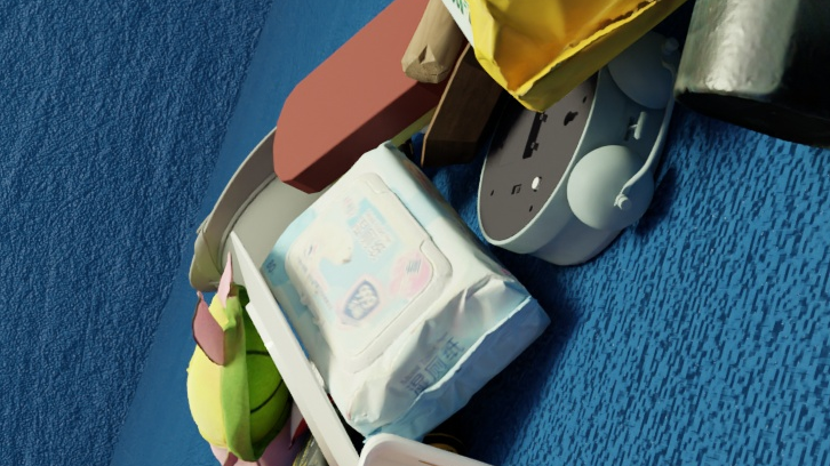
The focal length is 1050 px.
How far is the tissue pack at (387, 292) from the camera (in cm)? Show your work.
Opposite edges: (303, 210), (471, 399)
True size ≈ 14.1 cm
Apparent size = √((471 - 303)² + (399 - 210)²) = 253 px
Depth = focal length · true size / apparent size = 1050 · 14.1 / 253 = 58.5 cm
